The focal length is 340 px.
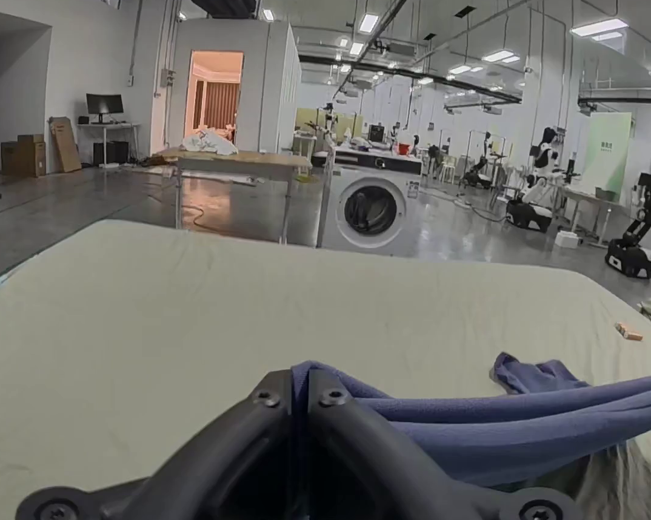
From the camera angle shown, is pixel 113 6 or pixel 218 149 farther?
pixel 113 6

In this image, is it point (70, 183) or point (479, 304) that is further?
point (70, 183)

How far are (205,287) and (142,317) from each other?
19.1 cm

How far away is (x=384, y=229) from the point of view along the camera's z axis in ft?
7.576

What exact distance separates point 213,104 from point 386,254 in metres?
6.036

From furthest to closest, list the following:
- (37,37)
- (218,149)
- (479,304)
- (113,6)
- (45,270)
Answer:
1. (113,6)
2. (37,37)
3. (218,149)
4. (479,304)
5. (45,270)

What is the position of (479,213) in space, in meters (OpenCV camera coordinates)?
(2.511, -0.712, 5.232)

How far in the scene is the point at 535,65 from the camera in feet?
18.401

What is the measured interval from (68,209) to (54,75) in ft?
9.165

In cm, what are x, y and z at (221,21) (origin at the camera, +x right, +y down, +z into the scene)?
(-203.5, -477.8, 555.1)

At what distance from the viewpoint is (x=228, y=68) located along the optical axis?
6.251 meters

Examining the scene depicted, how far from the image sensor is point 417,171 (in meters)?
2.122

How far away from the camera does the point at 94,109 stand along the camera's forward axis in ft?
14.250

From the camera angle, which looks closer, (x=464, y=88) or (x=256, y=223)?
(x=256, y=223)

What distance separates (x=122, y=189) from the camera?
3.728 meters

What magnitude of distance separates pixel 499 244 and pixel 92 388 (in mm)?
4078

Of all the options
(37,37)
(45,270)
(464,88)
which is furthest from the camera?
(464,88)

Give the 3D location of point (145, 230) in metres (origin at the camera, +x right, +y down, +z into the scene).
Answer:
(-0.609, -0.092, 1.054)

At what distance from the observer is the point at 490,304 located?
909mm

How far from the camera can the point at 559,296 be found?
3.282 feet

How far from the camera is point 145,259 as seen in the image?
2.810ft

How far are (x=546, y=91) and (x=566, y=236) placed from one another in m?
3.821

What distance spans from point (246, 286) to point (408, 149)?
1770 mm
